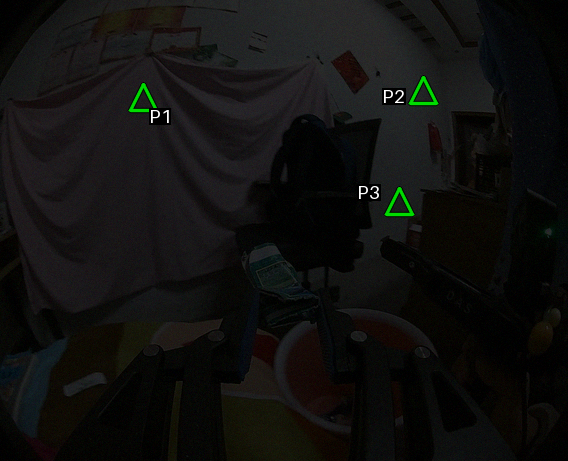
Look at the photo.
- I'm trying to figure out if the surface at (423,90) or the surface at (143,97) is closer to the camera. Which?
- The surface at (143,97) is closest.
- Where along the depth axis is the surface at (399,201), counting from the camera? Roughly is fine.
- Roughly 1.9 m from the viewpoint.
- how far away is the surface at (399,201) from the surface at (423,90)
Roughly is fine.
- Best guess: 1.6 m.
